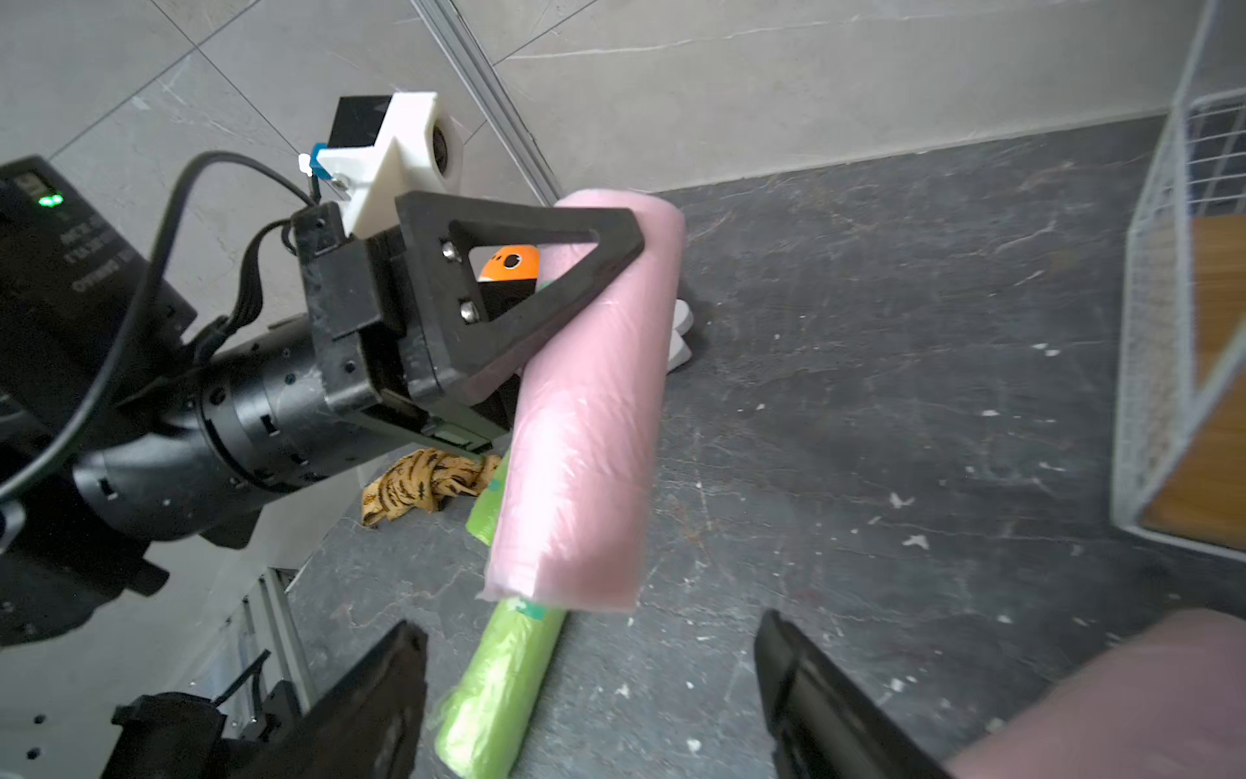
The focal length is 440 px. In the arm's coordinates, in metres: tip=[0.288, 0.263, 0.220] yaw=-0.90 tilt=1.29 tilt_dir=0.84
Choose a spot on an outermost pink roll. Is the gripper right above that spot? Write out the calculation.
Outermost pink roll: at (568, 542)
Where the gripper would land: (800, 764)
Offset right in the picture ~ -0.014 m
Offset up in the picture ~ 0.027 m
Picture right, in the arm's axes = (cos(yaw), sin(yaw)) = (cos(-0.90), sin(-0.90)) = (0.622, -0.783)
Picture up, in the arm's axes = (-sin(yaw), cos(yaw)) = (0.783, 0.622)
Move = offset right * picture right + offset up * picture up = -0.014 * (0.622, -0.783) + 0.027 * (0.783, 0.622) = (0.012, 0.028) m
Target = tip + move = (0.288, 0.263) + (0.012, 0.028) = (0.300, 0.291) m
Length of the move = sqrt(0.012**2 + 0.028**2) = 0.030 m
Lined up (within 0.02 m)? 0.030 >= 0.02, so no
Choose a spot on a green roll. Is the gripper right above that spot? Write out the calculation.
Green roll: at (487, 709)
Where the gripper would land: (800, 764)
Offset right in the picture ~ -0.183 m
Offset up in the picture ~ 0.030 m
Picture right, in the arm's axes = (cos(yaw), sin(yaw)) = (cos(-0.90), sin(-0.90)) = (0.622, -0.783)
Picture up, in the arm's axes = (-sin(yaw), cos(yaw)) = (0.783, 0.622)
Move = offset right * picture right + offset up * picture up = -0.183 * (0.622, -0.783) + 0.030 * (0.783, 0.622) = (-0.090, 0.162) m
Target = tip + move = (0.288, 0.263) + (-0.090, 0.162) = (0.198, 0.425) m
Length of the move = sqrt((-0.090)**2 + 0.162**2) = 0.185 m
Lined up (within 0.02 m)? 0.185 >= 0.02, so no
